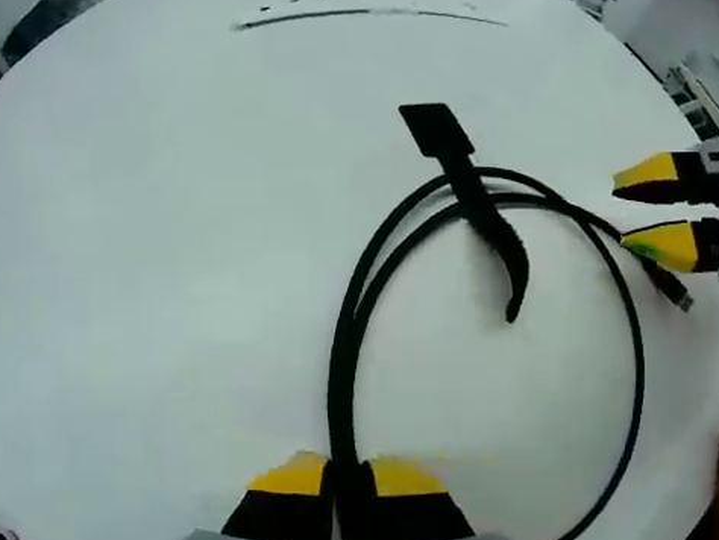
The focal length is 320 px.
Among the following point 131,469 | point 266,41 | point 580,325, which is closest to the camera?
point 131,469

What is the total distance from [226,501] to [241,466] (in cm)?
2.0

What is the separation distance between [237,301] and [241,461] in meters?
0.071

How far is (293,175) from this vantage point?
16.0cm

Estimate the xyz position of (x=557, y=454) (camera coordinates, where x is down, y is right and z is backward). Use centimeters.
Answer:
(8.8, 10.2, -11.8)

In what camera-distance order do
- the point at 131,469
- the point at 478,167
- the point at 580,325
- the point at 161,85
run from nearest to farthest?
the point at 131,469
the point at 580,325
the point at 478,167
the point at 161,85

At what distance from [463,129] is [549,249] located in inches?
3.50

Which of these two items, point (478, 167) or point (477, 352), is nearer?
point (477, 352)

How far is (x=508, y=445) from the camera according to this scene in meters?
0.120

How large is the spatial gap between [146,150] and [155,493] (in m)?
0.200

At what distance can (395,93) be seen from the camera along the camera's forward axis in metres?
0.189

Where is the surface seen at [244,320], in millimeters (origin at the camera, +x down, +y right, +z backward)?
(22, -50, -132)

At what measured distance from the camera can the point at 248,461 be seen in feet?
0.365

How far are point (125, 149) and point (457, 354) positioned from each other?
23.8 centimetres

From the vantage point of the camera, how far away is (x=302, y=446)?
0.380 ft

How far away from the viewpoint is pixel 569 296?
14.8 centimetres

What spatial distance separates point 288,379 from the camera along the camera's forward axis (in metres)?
0.125

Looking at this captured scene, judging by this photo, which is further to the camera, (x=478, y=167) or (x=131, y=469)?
(x=478, y=167)

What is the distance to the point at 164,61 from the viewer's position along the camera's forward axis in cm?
20.3

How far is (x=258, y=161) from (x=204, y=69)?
0.126m

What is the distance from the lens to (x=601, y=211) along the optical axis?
0.172 meters

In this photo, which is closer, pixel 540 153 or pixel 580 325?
pixel 580 325

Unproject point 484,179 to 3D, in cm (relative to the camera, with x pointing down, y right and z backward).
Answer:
(-5.2, 7.1, -16.8)
